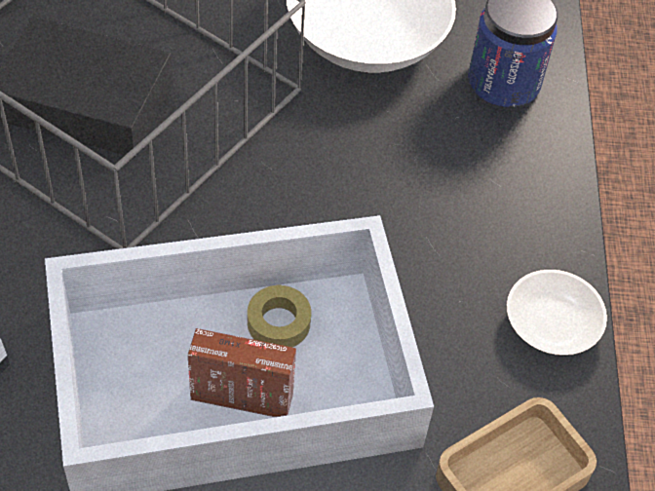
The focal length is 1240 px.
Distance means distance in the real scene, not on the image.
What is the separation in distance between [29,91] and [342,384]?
17.03 inches

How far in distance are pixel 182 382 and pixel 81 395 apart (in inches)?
3.47

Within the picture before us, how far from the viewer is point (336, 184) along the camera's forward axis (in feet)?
4.104

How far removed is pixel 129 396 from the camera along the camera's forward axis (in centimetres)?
109.6

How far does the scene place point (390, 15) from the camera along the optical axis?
1391 millimetres

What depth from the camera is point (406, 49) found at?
4.462ft

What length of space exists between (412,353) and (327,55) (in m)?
0.380

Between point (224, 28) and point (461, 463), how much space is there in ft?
1.862

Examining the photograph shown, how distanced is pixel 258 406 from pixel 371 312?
150mm

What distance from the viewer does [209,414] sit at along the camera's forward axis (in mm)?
1089

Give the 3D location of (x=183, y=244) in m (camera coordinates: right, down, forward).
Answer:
(-0.127, -0.001, 1.106)

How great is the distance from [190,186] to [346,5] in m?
0.305

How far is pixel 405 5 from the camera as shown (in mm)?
1390

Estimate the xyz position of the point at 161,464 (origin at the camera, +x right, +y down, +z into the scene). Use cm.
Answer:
(-13.4, 17.7, 100.8)

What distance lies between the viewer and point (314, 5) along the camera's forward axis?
1.373 meters

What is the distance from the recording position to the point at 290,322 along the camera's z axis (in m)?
1.149

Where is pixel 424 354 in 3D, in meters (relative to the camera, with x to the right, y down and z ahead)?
(0.089, 0.100, 1.141)

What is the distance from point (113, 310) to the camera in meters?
1.146
